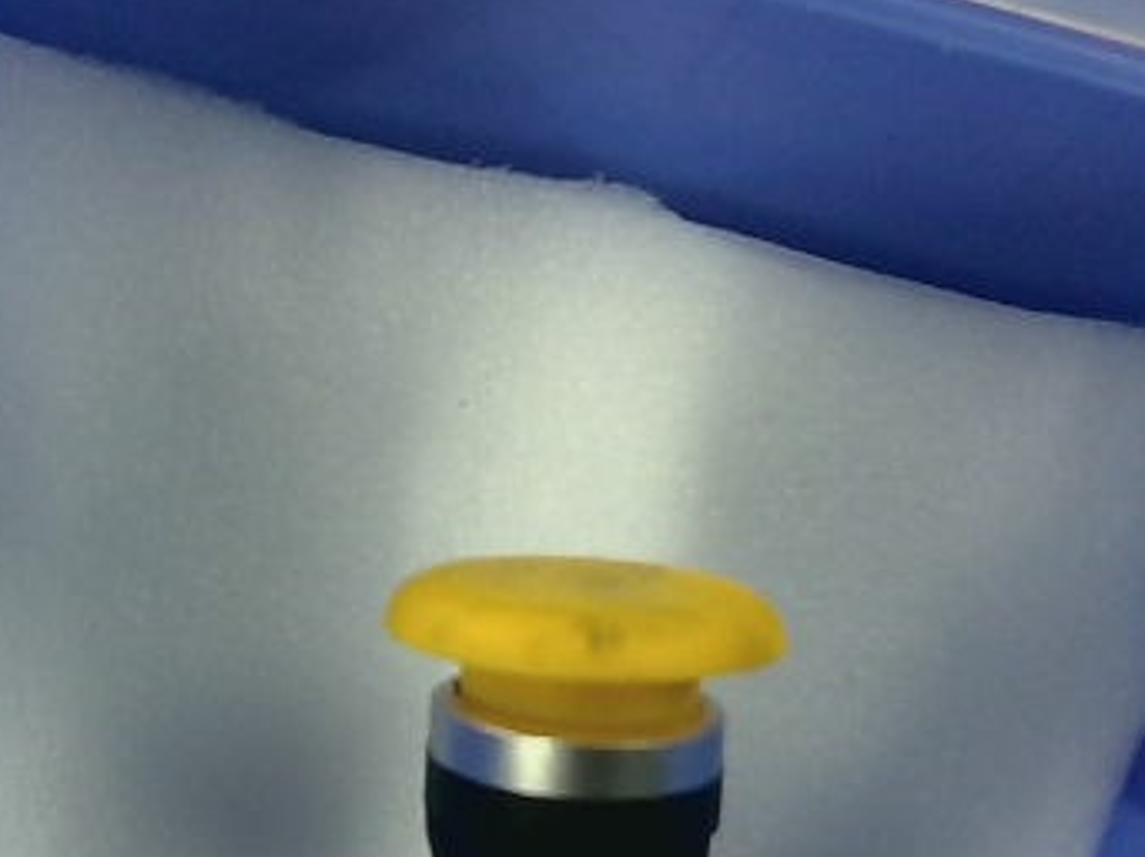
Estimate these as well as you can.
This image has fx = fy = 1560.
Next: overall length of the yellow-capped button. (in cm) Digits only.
3.8

